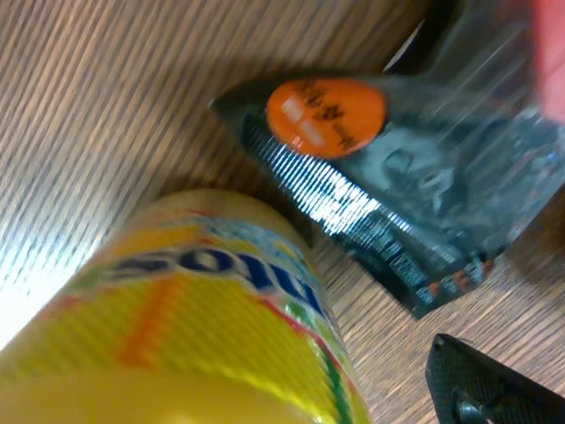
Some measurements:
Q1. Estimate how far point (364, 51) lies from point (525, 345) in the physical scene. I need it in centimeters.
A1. 10.1 centimeters.

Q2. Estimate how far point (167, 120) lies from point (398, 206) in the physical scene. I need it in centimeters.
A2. 6.0 centimeters.

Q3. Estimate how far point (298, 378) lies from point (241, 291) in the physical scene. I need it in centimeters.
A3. 1.6 centimeters.

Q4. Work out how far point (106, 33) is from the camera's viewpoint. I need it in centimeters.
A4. 8.9 centimeters.

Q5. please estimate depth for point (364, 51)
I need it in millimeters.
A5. 95 millimeters.

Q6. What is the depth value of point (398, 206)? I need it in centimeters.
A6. 8.2 centimeters.

